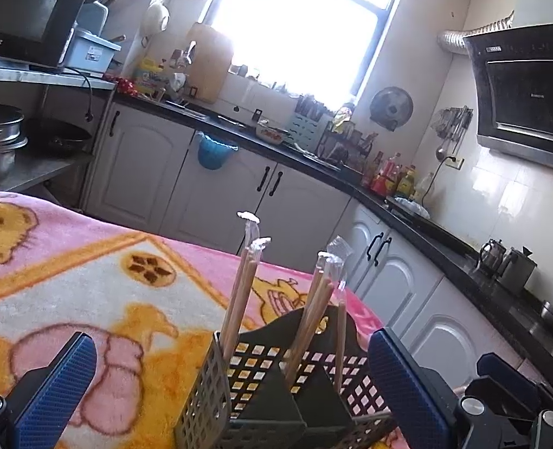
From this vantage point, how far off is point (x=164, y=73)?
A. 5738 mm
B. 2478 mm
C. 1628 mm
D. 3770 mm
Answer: C. 1628 mm
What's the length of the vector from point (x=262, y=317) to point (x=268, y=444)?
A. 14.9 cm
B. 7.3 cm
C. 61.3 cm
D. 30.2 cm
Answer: D. 30.2 cm
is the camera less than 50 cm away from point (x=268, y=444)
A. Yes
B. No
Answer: A. Yes
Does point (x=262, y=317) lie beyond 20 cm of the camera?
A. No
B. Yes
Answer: B. Yes
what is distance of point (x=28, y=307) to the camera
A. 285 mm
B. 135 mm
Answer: A. 285 mm
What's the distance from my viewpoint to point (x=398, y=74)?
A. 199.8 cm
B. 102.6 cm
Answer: A. 199.8 cm
